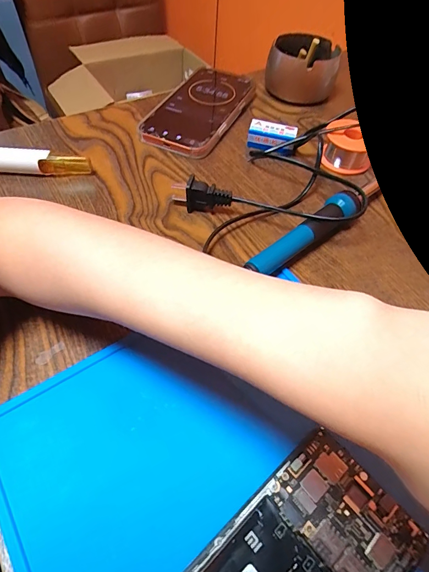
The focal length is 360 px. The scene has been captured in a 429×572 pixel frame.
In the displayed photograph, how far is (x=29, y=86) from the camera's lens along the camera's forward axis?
133.9 centimetres

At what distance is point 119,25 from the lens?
1.064 meters

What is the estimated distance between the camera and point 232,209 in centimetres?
31.8

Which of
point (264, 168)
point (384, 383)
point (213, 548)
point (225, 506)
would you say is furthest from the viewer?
point (264, 168)

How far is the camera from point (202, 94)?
1.387 ft

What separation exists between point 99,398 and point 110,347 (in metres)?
0.032

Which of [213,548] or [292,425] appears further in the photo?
[292,425]

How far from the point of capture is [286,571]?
0.168 metres

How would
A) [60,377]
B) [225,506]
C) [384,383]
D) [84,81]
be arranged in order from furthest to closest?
[84,81] > [60,377] > [225,506] > [384,383]

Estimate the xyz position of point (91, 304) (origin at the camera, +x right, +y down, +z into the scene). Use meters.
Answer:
(-0.058, 0.009, 0.168)

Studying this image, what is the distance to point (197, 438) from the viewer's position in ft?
0.708

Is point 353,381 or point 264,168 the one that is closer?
point 353,381

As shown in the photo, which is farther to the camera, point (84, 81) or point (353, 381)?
point (84, 81)

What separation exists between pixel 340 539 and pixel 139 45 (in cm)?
108.8

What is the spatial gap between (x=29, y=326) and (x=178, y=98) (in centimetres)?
30.5

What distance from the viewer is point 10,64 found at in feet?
3.868

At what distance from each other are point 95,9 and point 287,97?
0.974 metres

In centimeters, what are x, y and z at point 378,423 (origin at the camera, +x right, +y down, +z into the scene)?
(4.9, 4.1, 10.6)

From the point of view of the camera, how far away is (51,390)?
21.6 centimetres

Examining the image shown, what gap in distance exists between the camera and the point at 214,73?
1.432 feet

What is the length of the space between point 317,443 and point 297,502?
3.2cm

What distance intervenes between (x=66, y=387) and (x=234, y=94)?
0.369 metres

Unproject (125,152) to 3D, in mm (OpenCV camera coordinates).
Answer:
(-90, -135, 361)
